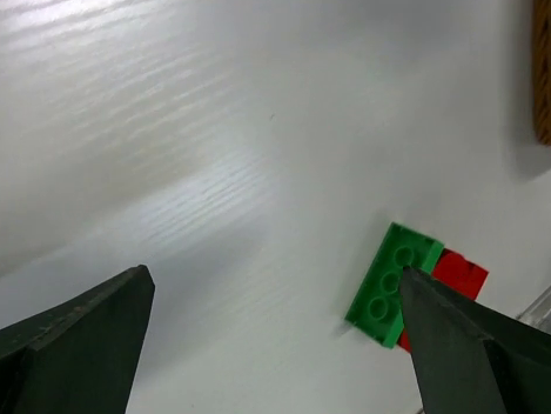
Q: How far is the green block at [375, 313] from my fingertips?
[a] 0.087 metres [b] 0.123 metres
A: b
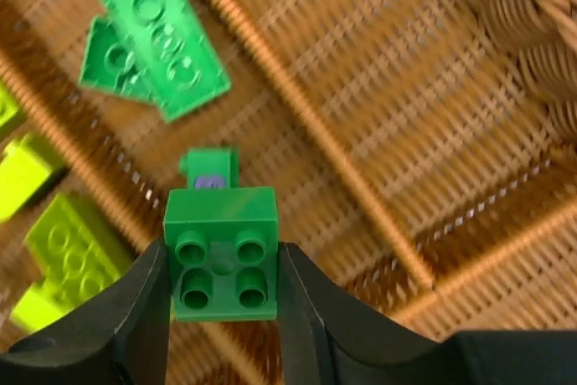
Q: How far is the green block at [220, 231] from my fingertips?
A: 0.019 metres
